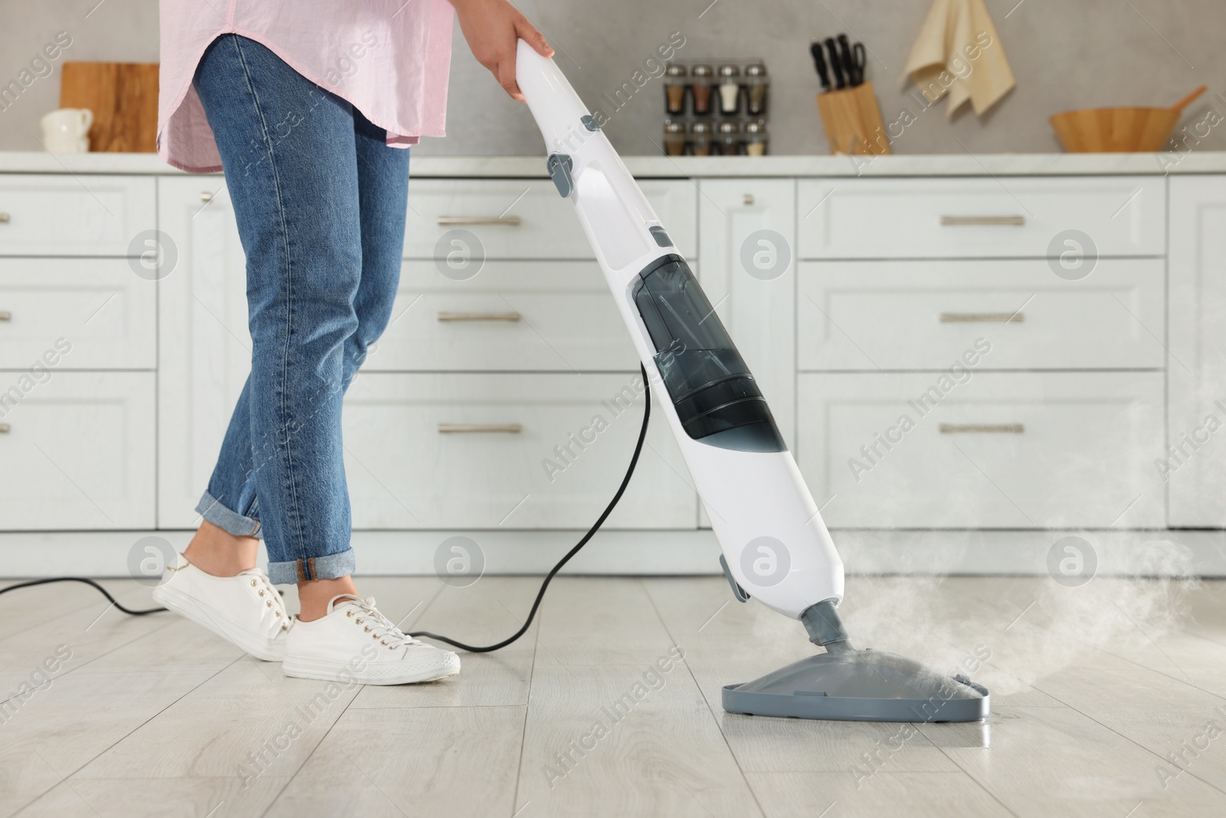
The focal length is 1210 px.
From one end to the other, the white sneaker at <362, 648> is roughly 26 centimeters.
The rolled jean cuff at <313, 568> is at a depth of 179 centimeters.
The maximum extent of the steam mop at <727, 438> is roughly 99 centimeters.
The straight-line distance between the rolled jean cuff at <313, 568> and the steam mop at <727, 438> is 66 centimeters.
